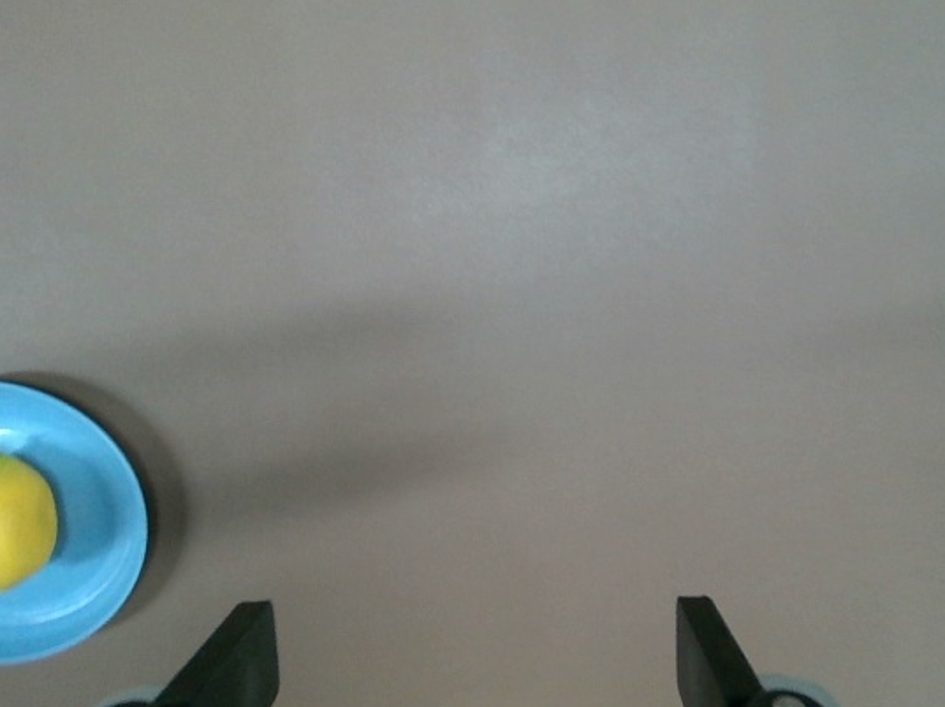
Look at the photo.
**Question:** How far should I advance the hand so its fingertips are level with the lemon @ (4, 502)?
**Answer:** The axial distance from the jaws to the lemon @ (4, 502) is 0.262 m.

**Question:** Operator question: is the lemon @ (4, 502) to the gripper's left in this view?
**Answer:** yes

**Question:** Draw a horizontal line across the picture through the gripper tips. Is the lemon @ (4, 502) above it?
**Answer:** Yes.

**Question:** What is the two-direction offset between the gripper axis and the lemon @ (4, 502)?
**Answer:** To center the lemon @ (4, 502) on the tool axis, the gripper moves 0.316 m left and 0.061 m down.

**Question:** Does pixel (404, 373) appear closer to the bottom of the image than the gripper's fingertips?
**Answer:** No.

